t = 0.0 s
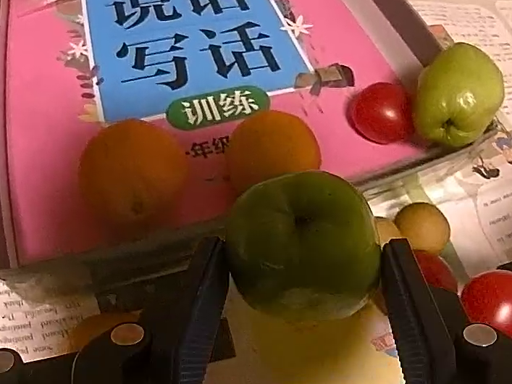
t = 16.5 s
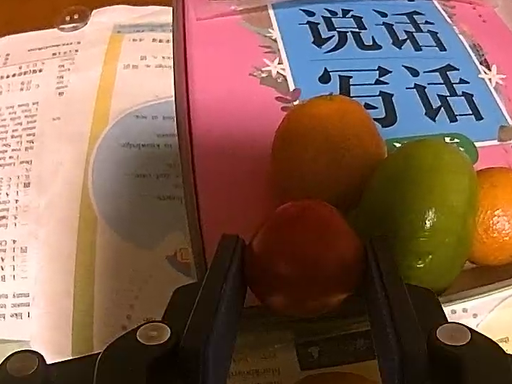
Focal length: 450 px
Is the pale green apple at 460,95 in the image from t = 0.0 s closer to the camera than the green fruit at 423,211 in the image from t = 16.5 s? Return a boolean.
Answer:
False
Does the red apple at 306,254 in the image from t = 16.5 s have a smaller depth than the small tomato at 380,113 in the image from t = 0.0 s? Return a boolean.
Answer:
True
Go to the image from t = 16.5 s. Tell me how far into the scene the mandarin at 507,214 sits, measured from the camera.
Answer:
Roughly 14.9 centimetres.
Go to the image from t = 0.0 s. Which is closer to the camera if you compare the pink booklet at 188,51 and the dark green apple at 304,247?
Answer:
The dark green apple.
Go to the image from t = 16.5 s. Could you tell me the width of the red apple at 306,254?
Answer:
Roughly 3.0 centimetres.
